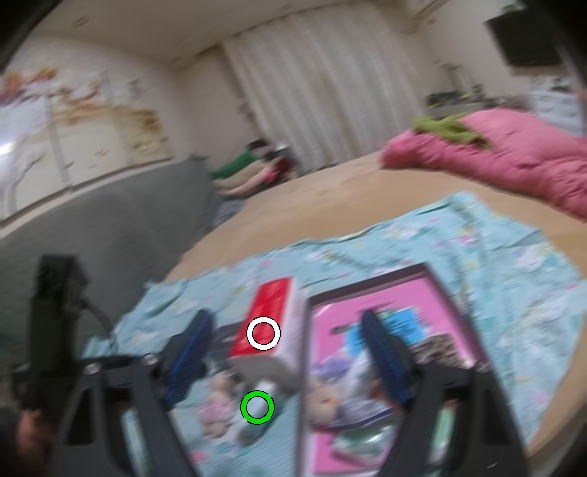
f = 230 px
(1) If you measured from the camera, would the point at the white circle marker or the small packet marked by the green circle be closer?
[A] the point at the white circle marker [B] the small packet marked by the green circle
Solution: B
